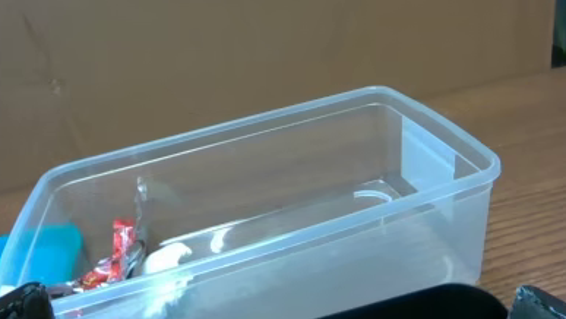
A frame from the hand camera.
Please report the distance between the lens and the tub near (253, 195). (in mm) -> about 458 millimetres
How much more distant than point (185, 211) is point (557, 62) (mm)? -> about 229 millimetres
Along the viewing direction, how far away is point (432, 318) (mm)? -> about 291 millimetres
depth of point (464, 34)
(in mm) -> about 628 millimetres
